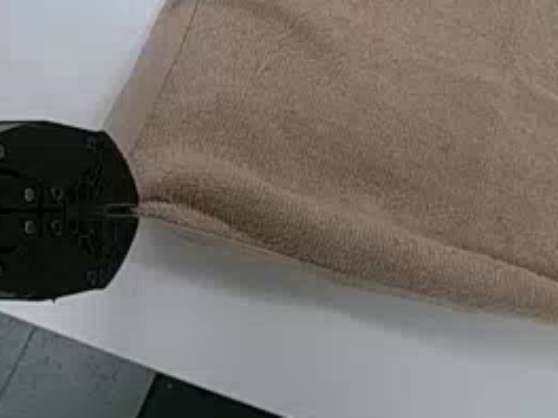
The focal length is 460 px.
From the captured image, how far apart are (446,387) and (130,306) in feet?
0.55

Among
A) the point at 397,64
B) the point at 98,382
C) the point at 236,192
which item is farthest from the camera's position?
the point at 98,382

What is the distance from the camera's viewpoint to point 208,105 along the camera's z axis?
0.23 m

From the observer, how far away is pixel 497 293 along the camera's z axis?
241mm

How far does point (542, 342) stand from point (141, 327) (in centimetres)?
21.8

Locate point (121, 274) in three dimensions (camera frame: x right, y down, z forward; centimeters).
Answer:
(-7.5, 3.2, 22.2)

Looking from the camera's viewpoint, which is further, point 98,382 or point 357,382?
point 98,382

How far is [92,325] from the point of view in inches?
8.49

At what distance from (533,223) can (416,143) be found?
0.08 m

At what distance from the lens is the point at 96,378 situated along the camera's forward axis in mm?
929

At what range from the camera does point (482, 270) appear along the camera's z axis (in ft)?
0.79

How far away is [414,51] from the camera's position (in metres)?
0.27

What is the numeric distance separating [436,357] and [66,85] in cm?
23.6

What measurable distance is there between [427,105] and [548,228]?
0.330ft

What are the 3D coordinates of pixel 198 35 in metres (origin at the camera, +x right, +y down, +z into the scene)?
(-0.042, -0.091, 0.241)

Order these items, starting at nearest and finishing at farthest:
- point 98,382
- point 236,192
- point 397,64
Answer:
point 236,192, point 397,64, point 98,382

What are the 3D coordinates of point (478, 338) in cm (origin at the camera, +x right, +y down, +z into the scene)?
(10.9, 7.1, 24.8)

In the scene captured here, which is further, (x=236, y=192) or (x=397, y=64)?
(x=397, y=64)

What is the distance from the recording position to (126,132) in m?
0.23

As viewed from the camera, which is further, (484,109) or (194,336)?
(484,109)

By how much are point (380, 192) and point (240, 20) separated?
11.9 cm

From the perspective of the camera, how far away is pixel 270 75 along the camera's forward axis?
0.804 feet

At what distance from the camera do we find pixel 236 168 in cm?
22.7
